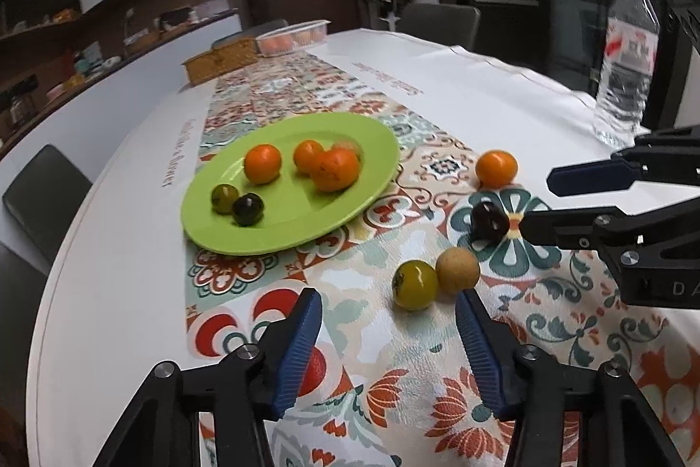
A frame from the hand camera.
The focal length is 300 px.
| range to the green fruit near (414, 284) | 16 cm. |
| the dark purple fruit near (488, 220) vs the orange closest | The dark purple fruit. |
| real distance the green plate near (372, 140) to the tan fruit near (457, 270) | 17 cm. |
